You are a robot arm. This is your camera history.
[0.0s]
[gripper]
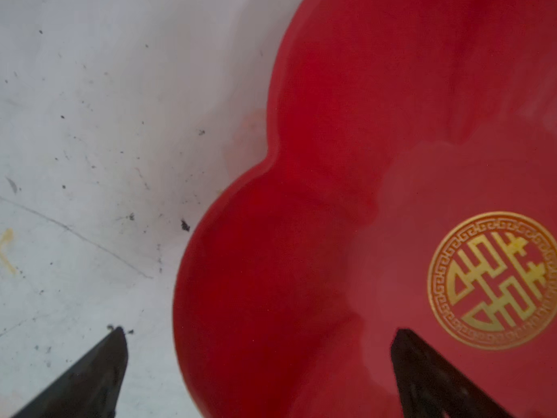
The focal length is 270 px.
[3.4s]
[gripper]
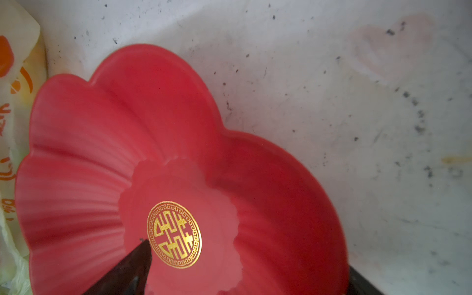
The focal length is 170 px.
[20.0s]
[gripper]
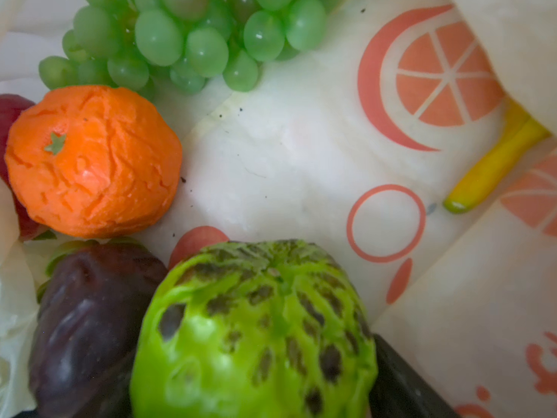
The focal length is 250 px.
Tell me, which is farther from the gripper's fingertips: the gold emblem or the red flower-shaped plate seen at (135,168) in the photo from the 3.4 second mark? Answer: red flower-shaped plate
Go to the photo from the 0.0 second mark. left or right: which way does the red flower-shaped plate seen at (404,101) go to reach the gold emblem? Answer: right
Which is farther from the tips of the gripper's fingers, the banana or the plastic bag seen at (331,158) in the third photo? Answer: banana
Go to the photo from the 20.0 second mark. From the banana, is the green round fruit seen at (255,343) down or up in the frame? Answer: down
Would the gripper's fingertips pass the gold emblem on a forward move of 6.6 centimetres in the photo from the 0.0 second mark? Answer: yes
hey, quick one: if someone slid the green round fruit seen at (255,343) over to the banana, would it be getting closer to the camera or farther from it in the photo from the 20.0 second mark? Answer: farther
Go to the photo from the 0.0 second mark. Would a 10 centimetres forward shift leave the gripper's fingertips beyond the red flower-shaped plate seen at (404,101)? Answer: yes
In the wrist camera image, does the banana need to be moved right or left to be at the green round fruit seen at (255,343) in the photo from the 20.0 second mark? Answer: left
